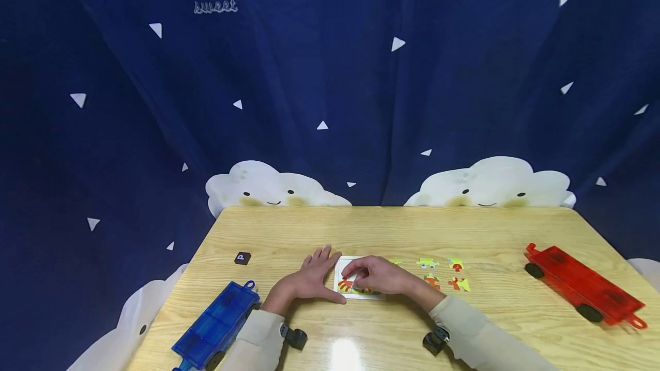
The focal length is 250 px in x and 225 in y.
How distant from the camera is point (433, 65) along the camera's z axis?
1.386 feet

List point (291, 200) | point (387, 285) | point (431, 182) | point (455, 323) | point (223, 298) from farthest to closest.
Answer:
point (291, 200), point (431, 182), point (223, 298), point (387, 285), point (455, 323)

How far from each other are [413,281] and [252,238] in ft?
1.419

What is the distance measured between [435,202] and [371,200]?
18.1cm

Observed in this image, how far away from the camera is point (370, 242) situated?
2.037ft

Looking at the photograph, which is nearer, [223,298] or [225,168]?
[223,298]

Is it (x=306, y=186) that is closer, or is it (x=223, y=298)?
(x=223, y=298)

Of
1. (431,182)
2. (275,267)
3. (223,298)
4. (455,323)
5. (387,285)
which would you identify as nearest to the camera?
(455,323)

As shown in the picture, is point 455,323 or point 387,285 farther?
point 387,285

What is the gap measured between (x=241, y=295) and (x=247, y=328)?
0.329 ft

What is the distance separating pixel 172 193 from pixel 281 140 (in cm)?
29.5

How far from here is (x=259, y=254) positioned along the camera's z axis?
0.624 meters

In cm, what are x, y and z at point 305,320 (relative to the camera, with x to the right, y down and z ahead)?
(-4.2, 29.7, 48.6)

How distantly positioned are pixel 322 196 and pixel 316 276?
0.269 metres

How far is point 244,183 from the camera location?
2.286 ft

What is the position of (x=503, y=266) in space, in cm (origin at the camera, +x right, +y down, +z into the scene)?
(38.6, 19.8, 54.0)

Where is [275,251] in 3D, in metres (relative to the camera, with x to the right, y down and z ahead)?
(-0.132, 0.188, 0.627)

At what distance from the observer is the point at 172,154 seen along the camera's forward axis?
23.02 inches

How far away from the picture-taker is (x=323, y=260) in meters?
0.579

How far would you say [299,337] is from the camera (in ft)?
1.461

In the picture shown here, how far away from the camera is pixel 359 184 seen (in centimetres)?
64.6

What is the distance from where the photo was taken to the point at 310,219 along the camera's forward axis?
2.323 feet

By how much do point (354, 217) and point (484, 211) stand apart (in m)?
0.356
